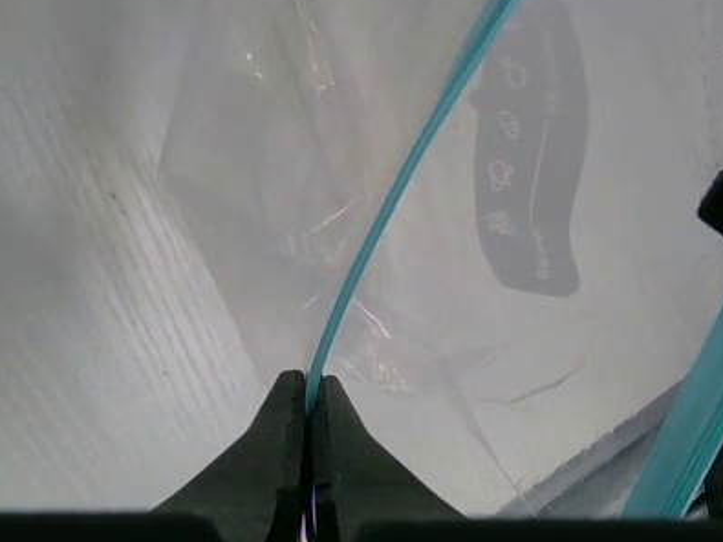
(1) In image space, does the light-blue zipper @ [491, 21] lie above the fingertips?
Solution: Yes.
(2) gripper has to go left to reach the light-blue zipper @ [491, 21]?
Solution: no
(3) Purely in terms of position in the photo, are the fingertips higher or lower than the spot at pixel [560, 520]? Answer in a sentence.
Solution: In the photo, the fingertips appear higher than the spot at pixel [560, 520].
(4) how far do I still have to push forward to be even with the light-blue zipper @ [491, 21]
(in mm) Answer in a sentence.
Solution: In the pointing direction, the distance still to close between the jaws and the light-blue zipper @ [491, 21] is 186mm.
